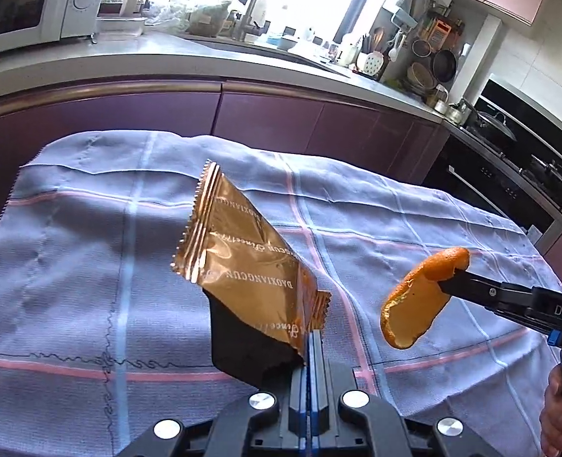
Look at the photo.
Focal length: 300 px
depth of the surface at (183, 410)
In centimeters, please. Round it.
The depth is 13cm.

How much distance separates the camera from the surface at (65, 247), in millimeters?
That's 183mm.

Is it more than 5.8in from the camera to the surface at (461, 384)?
Yep.

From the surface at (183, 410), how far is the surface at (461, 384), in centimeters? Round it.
The distance is about 22cm.

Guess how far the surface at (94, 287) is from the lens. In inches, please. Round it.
Somewhere near 7in.

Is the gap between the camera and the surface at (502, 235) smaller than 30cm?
Nope.

